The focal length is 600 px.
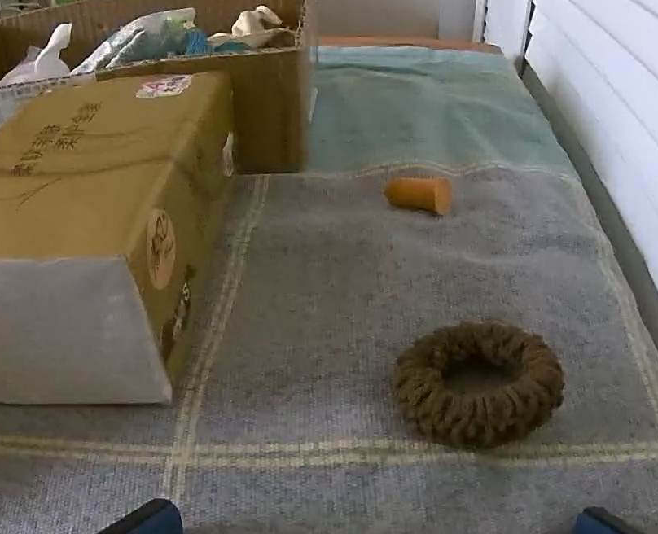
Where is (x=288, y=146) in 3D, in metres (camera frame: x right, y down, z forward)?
(-0.019, -0.056, 0.278)

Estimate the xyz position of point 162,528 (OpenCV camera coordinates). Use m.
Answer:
(-0.037, 0.055, 0.120)

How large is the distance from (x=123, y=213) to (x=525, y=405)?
0.391 ft

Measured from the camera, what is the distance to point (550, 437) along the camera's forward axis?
16.1 centimetres

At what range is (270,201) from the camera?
265 millimetres

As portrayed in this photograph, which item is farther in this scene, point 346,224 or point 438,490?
point 346,224

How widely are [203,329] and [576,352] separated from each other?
0.12 meters

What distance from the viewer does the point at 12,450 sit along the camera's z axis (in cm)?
16.8

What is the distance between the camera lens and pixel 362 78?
1.229 feet

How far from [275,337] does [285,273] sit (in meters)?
0.03

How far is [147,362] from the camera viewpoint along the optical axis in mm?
166

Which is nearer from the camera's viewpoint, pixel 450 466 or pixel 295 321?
pixel 450 466

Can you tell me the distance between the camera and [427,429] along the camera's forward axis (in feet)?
0.52

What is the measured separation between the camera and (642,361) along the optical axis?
186 mm

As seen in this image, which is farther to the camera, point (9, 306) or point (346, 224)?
point (346, 224)

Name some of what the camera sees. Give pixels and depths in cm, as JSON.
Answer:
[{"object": "brown scrunchie", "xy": [480, 382], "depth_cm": 16.8}]

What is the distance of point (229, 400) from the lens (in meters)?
0.18

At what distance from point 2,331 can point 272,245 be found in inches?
4.29
